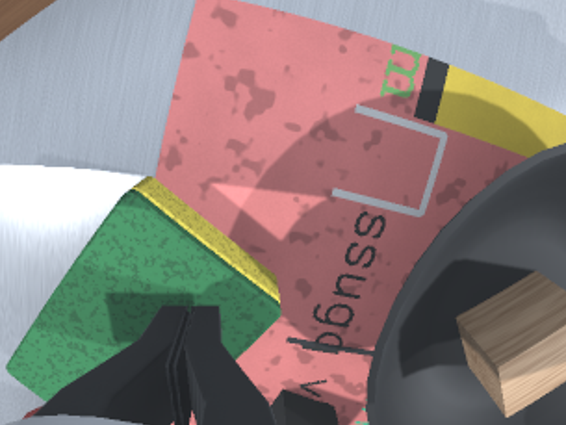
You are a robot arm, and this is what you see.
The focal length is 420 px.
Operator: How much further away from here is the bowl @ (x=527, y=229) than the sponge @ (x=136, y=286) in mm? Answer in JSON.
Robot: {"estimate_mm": 30}
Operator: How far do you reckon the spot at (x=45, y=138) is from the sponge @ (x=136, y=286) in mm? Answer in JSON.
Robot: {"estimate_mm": 64}
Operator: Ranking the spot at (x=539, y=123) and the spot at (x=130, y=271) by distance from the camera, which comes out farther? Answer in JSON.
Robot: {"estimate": "spot at (x=539, y=123)"}
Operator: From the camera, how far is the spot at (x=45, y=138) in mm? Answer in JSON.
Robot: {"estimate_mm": 130}
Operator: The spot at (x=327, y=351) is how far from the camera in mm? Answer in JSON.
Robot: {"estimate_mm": 159}
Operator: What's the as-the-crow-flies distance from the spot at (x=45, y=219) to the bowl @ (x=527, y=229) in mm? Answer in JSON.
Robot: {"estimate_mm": 184}
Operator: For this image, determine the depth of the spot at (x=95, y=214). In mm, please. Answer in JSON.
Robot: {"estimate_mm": 138}
